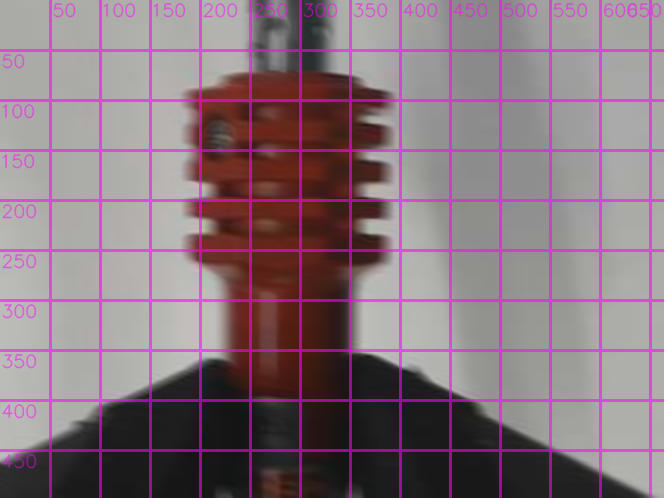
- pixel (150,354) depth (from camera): 21.8 cm
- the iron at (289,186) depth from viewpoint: 15.2 cm
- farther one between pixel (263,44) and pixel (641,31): Pixel (641,31)
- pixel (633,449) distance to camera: 22.8 cm
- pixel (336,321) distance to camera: 15.5 cm
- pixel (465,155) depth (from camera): 21.3 cm
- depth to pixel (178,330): 21.7 cm
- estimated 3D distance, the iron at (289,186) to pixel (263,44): 1.9 cm
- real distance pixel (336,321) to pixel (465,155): 6.6 cm
